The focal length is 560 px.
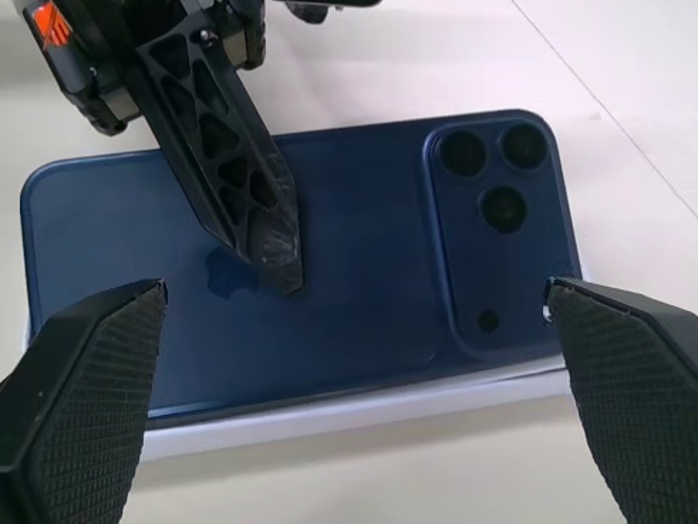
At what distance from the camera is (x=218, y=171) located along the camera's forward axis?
142 mm

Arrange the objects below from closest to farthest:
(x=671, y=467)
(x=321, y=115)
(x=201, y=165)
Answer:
1. (x=671, y=467)
2. (x=201, y=165)
3. (x=321, y=115)

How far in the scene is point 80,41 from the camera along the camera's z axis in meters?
0.137

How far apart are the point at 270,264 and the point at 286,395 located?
3.4cm

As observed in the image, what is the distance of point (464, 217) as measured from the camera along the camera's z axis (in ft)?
0.514

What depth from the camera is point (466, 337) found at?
153mm

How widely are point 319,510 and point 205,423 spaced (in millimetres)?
38

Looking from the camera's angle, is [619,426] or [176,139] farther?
[176,139]

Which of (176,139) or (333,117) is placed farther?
(333,117)

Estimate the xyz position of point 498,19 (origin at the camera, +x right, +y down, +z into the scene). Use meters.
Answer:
(0.085, -0.139, 0.325)

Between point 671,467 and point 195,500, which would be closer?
point 671,467

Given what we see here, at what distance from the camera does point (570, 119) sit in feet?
0.907

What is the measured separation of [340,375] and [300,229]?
40mm

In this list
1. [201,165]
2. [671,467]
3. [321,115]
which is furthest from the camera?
[321,115]

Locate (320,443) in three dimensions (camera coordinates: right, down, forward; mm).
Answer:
(-8, 50, 152)

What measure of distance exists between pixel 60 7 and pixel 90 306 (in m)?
0.091

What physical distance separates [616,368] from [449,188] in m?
0.084

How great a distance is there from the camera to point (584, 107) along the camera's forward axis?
11.21 inches

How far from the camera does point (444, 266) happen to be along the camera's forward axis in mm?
153

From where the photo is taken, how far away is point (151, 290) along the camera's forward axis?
8.9 cm

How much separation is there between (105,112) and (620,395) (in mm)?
136

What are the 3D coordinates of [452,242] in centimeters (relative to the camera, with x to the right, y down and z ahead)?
(2.8, -0.5, 15.5)

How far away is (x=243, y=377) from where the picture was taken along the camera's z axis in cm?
14.2
